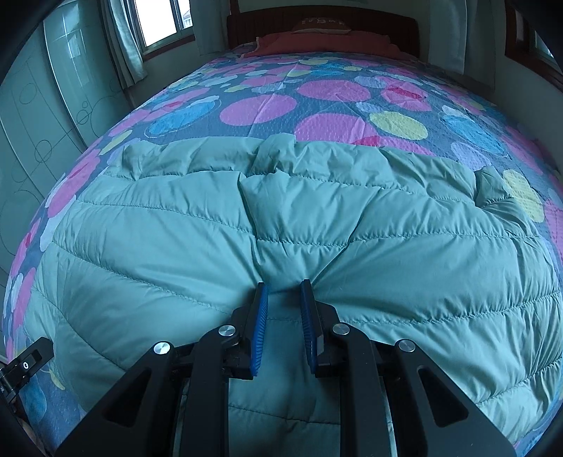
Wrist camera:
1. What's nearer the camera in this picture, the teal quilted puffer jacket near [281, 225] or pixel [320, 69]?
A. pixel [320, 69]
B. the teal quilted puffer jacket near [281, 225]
B. the teal quilted puffer jacket near [281, 225]
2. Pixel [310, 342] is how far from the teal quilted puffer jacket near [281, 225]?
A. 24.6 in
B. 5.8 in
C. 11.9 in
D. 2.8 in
D. 2.8 in
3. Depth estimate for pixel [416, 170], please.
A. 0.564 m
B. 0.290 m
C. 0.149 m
C. 0.149 m
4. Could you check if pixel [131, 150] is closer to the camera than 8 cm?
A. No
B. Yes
A. No
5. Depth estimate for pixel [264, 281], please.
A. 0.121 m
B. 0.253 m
A. 0.121 m
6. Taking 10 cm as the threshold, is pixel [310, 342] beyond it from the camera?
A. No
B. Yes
A. No
